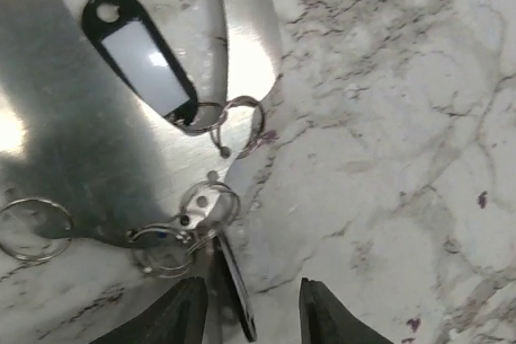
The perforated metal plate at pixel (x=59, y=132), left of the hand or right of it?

left

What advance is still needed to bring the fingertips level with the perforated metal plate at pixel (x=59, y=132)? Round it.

3 centimetres

